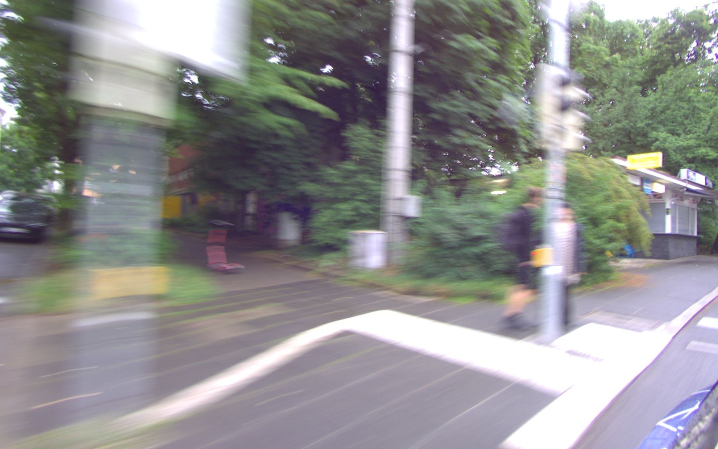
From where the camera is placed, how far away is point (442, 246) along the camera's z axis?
8.00 m

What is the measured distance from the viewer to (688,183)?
16.3m

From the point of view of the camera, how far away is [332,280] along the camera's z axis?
29.3 feet

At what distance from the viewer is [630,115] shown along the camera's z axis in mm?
21123

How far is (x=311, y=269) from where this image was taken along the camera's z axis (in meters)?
10.2

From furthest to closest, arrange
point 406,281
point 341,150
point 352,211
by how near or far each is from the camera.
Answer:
point 341,150, point 352,211, point 406,281

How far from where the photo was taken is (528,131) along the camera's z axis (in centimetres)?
1947

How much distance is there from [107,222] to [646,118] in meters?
23.2

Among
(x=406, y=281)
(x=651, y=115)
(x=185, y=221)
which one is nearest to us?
(x=406, y=281)

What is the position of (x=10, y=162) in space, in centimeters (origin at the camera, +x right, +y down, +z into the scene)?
(-5220, -890, 5924)

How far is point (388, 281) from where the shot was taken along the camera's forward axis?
313 inches

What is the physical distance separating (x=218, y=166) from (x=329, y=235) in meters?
4.60

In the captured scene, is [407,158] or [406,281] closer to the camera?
[406,281]

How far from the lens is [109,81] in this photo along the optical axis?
257 cm

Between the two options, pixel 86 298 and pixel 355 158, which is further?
pixel 355 158

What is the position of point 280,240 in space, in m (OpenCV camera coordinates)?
(-2.82, 0.55, 14.54)

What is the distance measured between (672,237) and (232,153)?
1723 centimetres

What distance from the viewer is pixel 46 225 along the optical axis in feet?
49.7

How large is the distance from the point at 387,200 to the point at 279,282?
11.7ft

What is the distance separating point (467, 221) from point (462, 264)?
2.61ft

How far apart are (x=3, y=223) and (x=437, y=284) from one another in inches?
597

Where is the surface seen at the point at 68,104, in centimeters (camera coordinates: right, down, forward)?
(-511, -203, 699)
